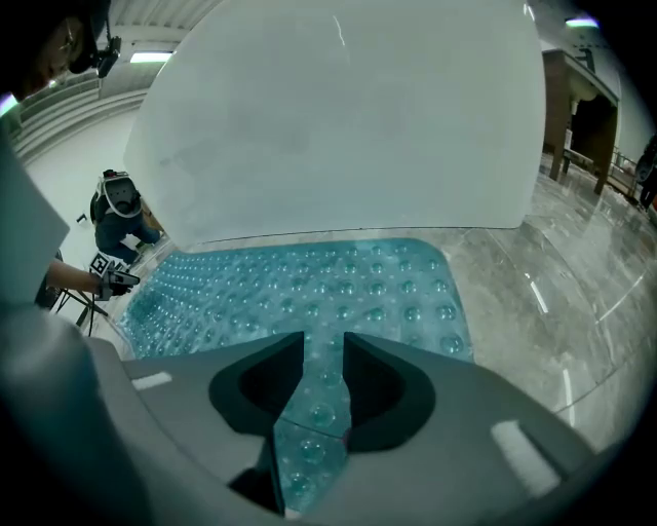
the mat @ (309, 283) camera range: 28.4 cm
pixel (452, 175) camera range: 22.5 cm
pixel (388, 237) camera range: 32.2 cm
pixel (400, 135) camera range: 21.1 cm
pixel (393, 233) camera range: 32.8 cm
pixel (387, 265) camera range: 26.6 cm
